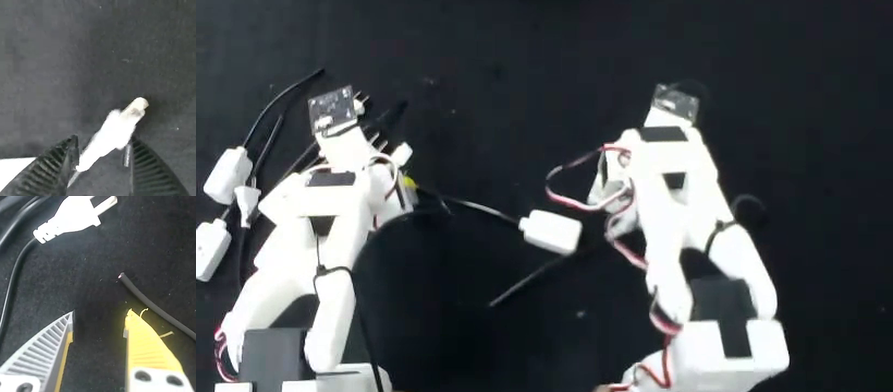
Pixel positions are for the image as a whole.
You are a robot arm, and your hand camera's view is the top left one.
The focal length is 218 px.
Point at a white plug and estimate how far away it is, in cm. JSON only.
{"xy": [111, 132], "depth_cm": 12.3}
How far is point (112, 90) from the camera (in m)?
0.117
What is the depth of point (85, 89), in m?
0.117
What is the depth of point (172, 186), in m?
0.091
